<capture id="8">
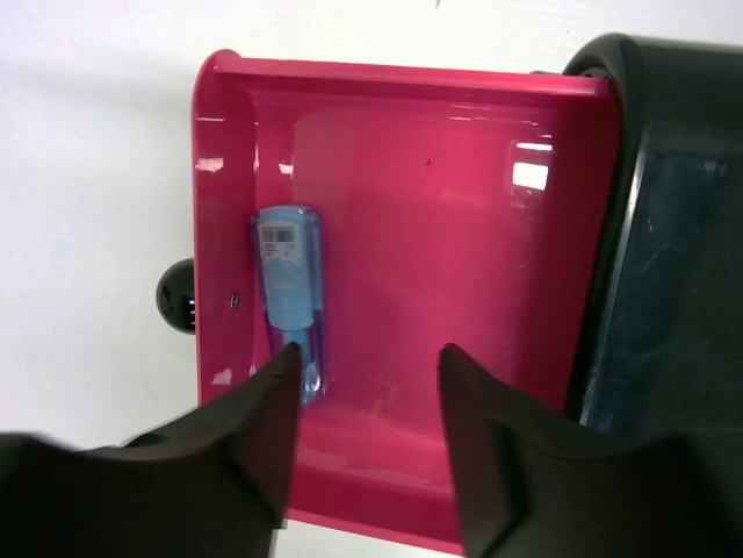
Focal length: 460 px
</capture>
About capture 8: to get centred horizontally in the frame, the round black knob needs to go right.
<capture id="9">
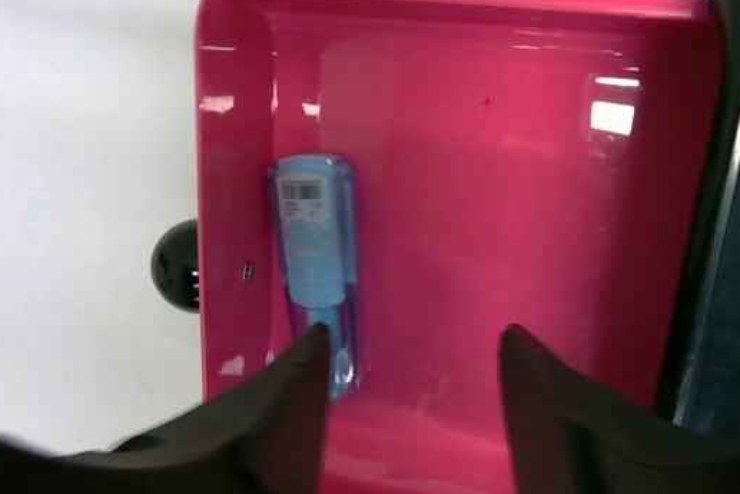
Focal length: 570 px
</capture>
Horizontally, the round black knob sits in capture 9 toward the left.
